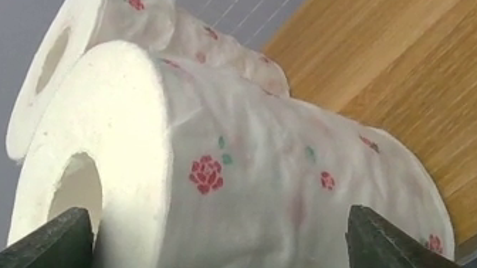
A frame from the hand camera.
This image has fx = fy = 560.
> Taking x as the pixel column, increasing rightward, which object would argmin over x return: the bare paper towel roll @ [108, 4] or the white roll @ [219, 187]?
The bare paper towel roll
> If the gripper pushed the bare paper towel roll @ [108, 4] sideways away from itself, which way would the bare paper towel roll @ [108, 4] slide, left or right, from the camera's view?
Left
> If the camera moved only as far as the white roll @ [219, 187] is away, would it still fall short of the bare paper towel roll @ [108, 4]?
Yes
